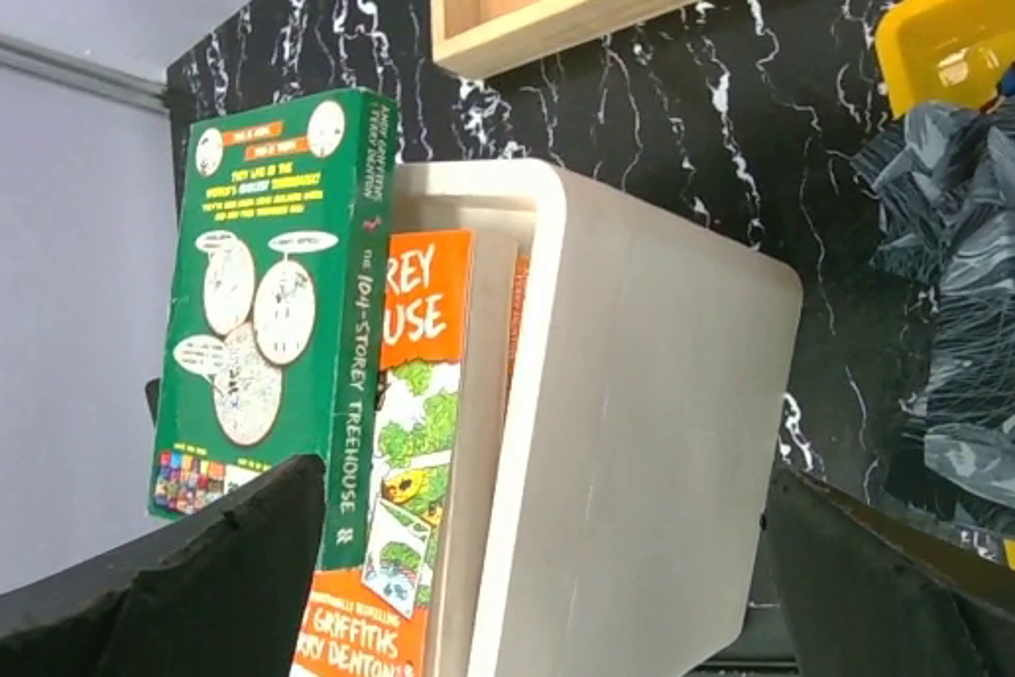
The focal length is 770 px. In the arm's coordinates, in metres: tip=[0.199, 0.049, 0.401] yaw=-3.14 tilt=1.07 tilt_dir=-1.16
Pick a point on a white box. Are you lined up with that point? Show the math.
White box: pixel (657, 485)
Spot straight below the gripper: (923, 436)
Offset right in the picture ≈ -0.094 m
Offset up in the picture ≈ -0.021 m
Picture right, in the arm's axes = (cos(yaw), sin(yaw)) = (cos(-3.14), sin(-3.14)) = (-1.000, -0.002)
Picture up, in the arm's axes = (-sin(yaw), cos(yaw)) = (0.002, -1.000)
Move = offset right × picture right + offset up × picture up = -0.094 × (-1.000, -0.002) + (-0.021) × (0.002, -1.000) = (0.094, 0.021) m
New position = tip + move = (0.199, 0.049) + (0.094, 0.021) = (0.293, 0.070) m
Distance to move = √(0.094² + 0.021²) = 0.096 m
Lined up (within 0.02 m)? 0.096 ≥ 0.02, so no
